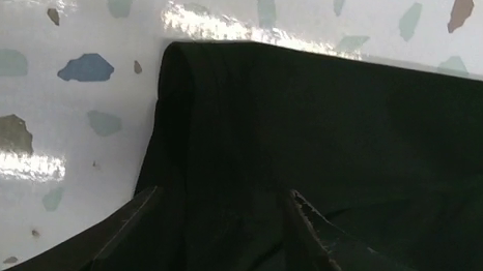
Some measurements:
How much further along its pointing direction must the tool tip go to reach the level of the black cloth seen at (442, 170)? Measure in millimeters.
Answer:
42mm.
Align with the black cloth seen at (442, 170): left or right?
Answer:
Right.
